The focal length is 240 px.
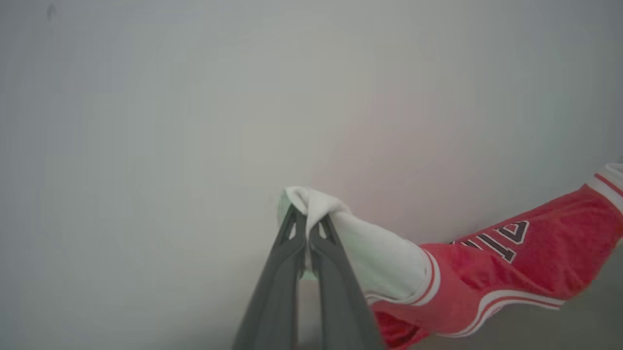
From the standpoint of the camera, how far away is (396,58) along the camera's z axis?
24.2 cm

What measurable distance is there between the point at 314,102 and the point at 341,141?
0.174ft

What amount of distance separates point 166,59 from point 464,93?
0.32 m

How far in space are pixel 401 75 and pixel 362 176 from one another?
117 millimetres

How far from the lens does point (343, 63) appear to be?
24.3 cm

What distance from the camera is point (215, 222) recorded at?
293mm

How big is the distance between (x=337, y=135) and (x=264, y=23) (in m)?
0.14

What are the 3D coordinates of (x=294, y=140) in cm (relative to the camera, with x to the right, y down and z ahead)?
(-1.7, -3.2, 27.1)

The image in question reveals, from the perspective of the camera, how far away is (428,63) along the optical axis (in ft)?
0.82

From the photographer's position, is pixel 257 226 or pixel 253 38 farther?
pixel 257 226

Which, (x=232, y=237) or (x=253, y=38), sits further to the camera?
(x=232, y=237)

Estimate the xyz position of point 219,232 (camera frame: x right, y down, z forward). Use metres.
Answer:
(-0.114, 0.081, 0.299)

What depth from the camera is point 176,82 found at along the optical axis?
0.754 ft

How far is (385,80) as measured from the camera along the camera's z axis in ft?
0.82

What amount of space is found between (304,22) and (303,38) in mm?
15

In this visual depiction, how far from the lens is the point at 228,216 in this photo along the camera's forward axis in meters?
0.29

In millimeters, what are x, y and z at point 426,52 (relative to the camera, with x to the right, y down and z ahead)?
(123, -124, 247)

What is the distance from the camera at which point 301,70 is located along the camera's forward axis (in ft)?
0.80

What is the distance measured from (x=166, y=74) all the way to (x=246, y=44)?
0.08 meters

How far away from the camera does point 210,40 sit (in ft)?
0.75

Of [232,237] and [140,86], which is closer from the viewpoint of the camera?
[140,86]
